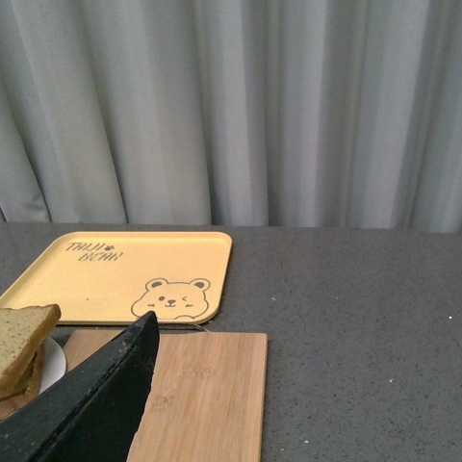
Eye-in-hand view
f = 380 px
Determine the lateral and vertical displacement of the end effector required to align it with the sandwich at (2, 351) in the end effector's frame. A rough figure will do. Move 27 cm to the left and 20 cm down.
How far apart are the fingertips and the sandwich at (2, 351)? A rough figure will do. Distance is 38 cm.
